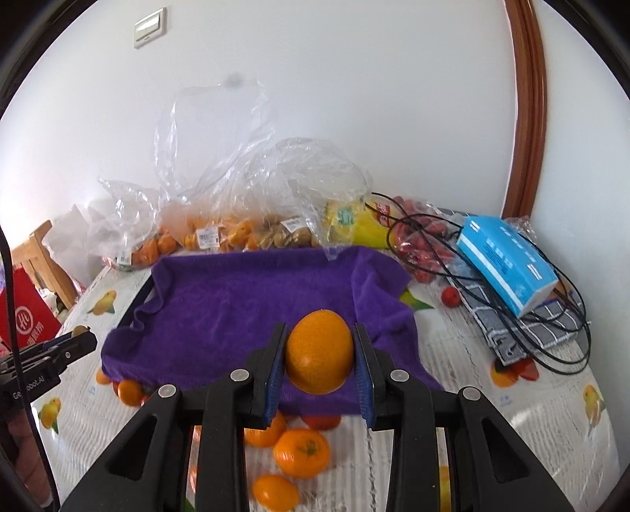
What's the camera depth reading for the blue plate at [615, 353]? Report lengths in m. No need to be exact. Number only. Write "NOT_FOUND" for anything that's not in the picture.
NOT_FOUND
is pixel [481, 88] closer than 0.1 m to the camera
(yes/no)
No
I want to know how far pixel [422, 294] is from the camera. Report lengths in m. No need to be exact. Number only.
0.30
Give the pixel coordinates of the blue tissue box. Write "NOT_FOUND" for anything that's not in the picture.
[508, 260]
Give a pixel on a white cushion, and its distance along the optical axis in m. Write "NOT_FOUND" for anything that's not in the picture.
NOT_FOUND
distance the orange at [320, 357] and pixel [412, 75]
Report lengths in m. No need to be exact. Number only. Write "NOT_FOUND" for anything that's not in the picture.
0.48
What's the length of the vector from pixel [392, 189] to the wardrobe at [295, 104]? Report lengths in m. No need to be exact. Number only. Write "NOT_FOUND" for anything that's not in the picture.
NOT_FOUND
